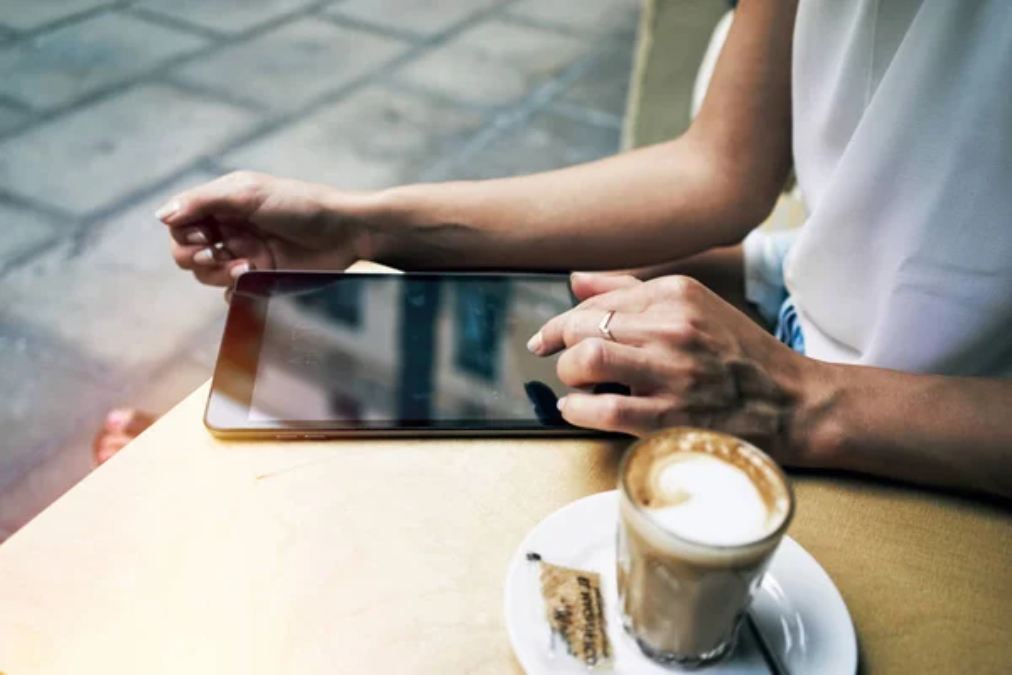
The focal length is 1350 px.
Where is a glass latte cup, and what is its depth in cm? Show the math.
Location: (695, 540)
Endpoints: (672, 664), (715, 432)
Span in pixels = √((715 − 672)² + (664 − 432)²) = 236 px
Physical span ≈ 10.1 cm
Depth = focal length × physical span / span in pixels = 1350 × 10.1 / 236 = 57.8 cm
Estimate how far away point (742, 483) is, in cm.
58.3
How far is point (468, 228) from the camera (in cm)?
85.3
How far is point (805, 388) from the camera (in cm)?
69.4
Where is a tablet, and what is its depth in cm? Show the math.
Location: (387, 356)
Endpoints: (218, 360), (555, 360)
Span in pixels = 555 − 218 = 337 px
Physical span ≈ 18.5 cm
Depth = focal length × physical span / span in pixels = 1350 × 18.5 / 337 = 74.1 cm
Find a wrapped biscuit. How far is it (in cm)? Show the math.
Location: (575, 611)
Endpoints: (537, 554), (599, 667)
Span in pixels = √((599 − 537)² + (667 − 554)²) = 129 px
Physical span ≈ 5.7 cm
Depth = focal length × physical span / span in pixels = 1350 × 5.7 / 129 = 59.7 cm
